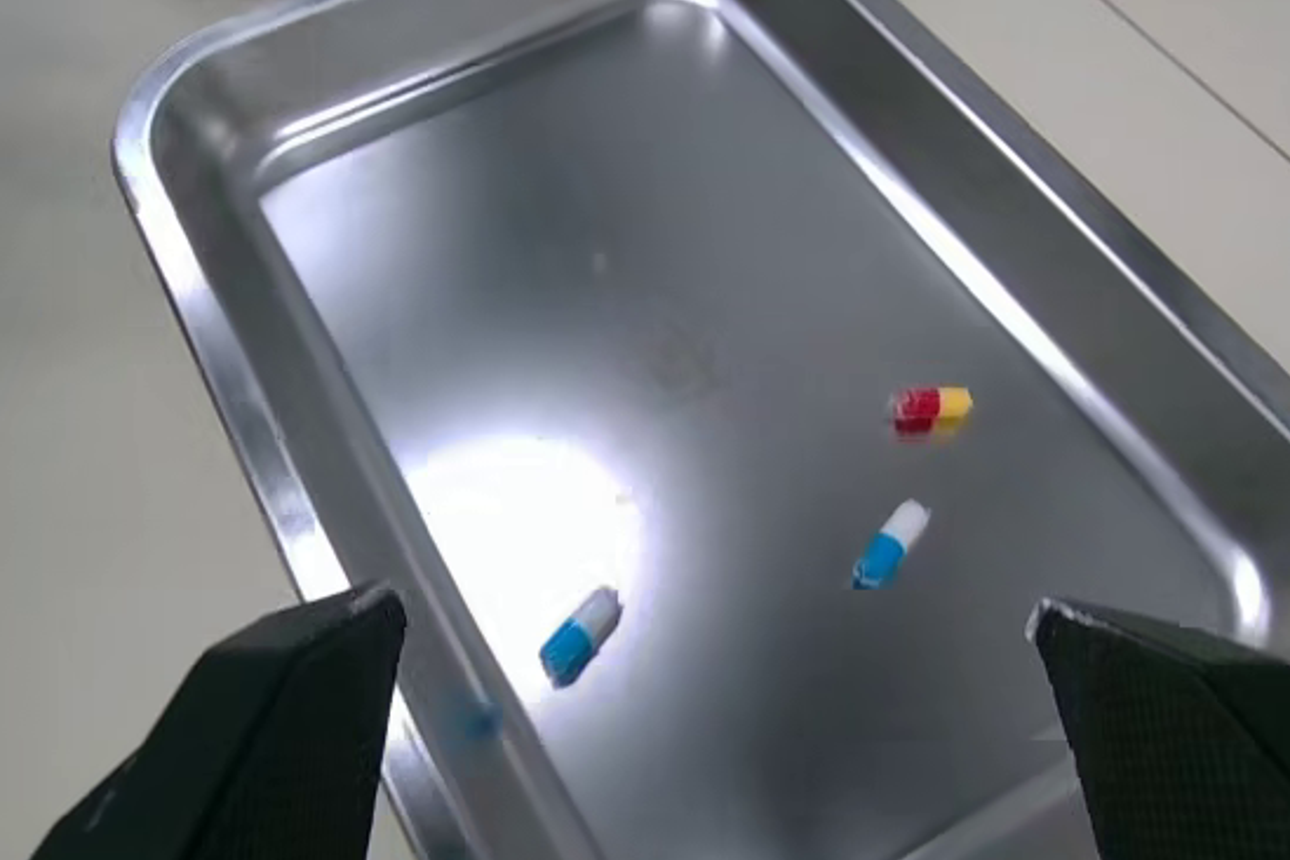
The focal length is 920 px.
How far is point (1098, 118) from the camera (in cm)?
27.8
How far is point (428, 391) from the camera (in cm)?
23.7
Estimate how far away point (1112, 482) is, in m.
0.22
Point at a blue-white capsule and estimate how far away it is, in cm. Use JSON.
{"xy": [901, 529], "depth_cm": 21.9}
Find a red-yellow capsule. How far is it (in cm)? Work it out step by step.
Location: (922, 410)
Edges: (891, 414), (971, 407)
Apparent size = √((971 − 891)² + (414 − 407)²) = 80 px
Real size ≈ 2.1 cm
Depth = focal length × real size ÷ apparent size = 920 × 2.1 ÷ 80 = 24.1 cm
